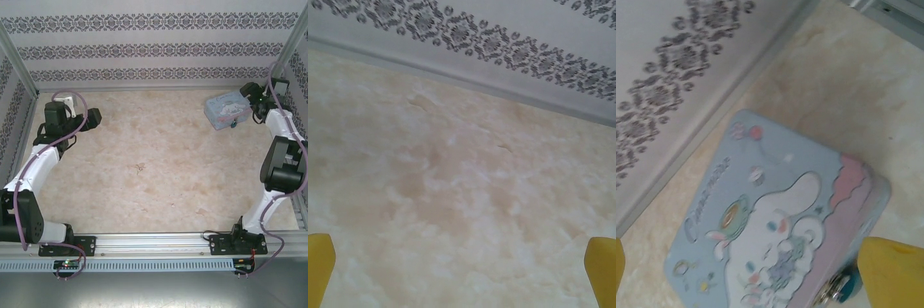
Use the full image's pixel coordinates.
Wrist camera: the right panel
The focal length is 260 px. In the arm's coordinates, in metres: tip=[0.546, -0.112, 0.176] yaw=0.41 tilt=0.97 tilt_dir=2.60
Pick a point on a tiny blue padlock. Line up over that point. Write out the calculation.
Tiny blue padlock: pixel (844, 287)
Spot straight below the gripper: (834, 240)
Offset right in the picture ~ -0.015 m (as if seen from straight overhead; perspective puts the point's pixel right of the landing spot)
Offset up in the picture ~ -0.035 m
Picture right, in the arm's axes = (cos(yaw), sin(yaw)) = (cos(0.41), sin(0.41)) = (0.917, 0.399)
Picture up, in the arm's axes = (-sin(yaw), cos(yaw)) = (-0.399, 0.917)
Move = offset right * picture right + offset up * picture up = -0.015 * (0.917, 0.399) + (-0.035) * (-0.399, 0.917) = (0.000, -0.038) m
New position = tip + move = (0.546, -0.112) + (0.000, -0.038) = (0.546, -0.150) m
Length of the move = sqrt(0.000**2 + (-0.038)**2) = 0.038 m
Already lined up (within 0.02 m)? 0.038 >= 0.02, so no
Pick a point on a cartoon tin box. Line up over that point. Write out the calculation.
Cartoon tin box: pixel (759, 189)
Spot straight below the gripper: (834, 240)
Offset right in the picture ~ -0.052 m
Offset up in the picture ~ 0.037 m
Picture right, in the arm's axes = (cos(yaw), sin(yaw)) = (cos(0.41), sin(0.41)) = (0.917, 0.399)
Picture up, in the arm's axes = (-sin(yaw), cos(yaw)) = (-0.399, 0.917)
Move = offset right * picture right + offset up * picture up = -0.052 * (0.917, 0.399) + 0.037 * (-0.399, 0.917) = (-0.062, 0.013) m
New position = tip + move = (0.546, -0.112) + (-0.062, 0.013) = (0.484, -0.099) m
Length of the move = sqrt((-0.062)**2 + 0.013**2) = 0.063 m
Already lined up (within 0.02 m)? 0.063 >= 0.02, so no
